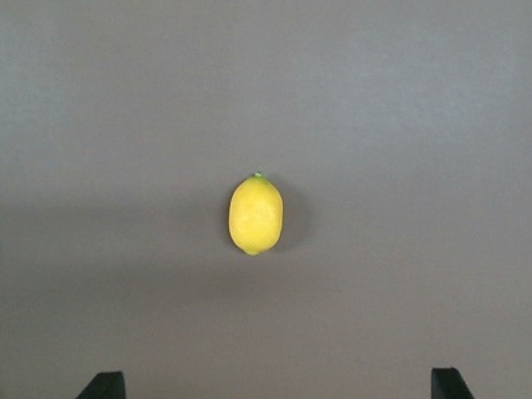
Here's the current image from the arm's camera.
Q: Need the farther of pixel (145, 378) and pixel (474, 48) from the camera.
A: pixel (145, 378)
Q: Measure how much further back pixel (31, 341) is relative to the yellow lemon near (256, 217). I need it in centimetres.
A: 9.8
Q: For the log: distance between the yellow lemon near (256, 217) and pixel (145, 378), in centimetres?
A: 26.4
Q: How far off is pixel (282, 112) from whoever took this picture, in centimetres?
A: 61.4
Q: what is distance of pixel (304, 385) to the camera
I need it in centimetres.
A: 65.1
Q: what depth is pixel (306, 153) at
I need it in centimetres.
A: 61.8
